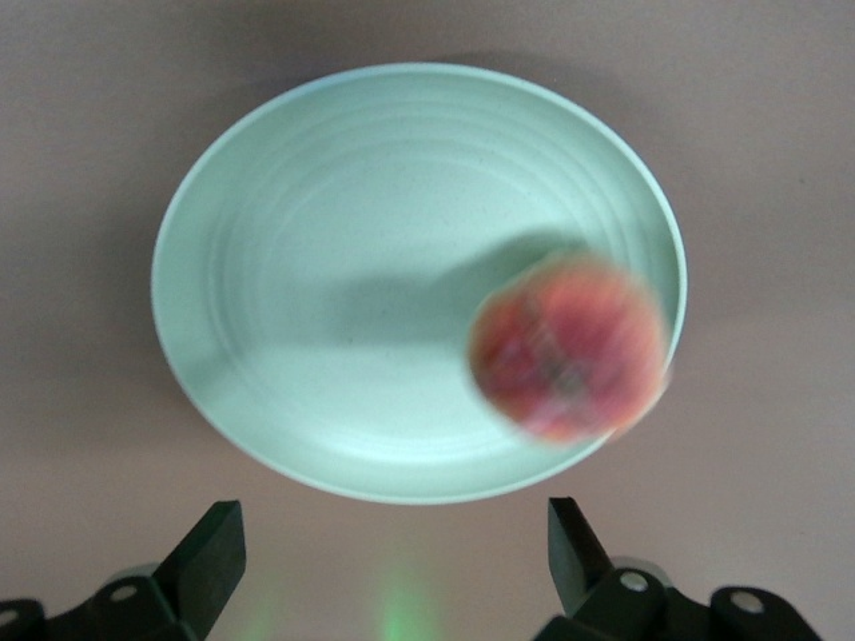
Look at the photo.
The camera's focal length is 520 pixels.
Sideways direction for the red fruit located at (568, 346) to reach alignment with the gripper, in image terms: left.
Horizontal move in the image needed to bring the red fruit located at (568, 346) to the mint green plate located at (337, 239): left.
the on-screen vertical direction for getting the mint green plate located at (337, 239) to the red fruit located at (568, 346) is down
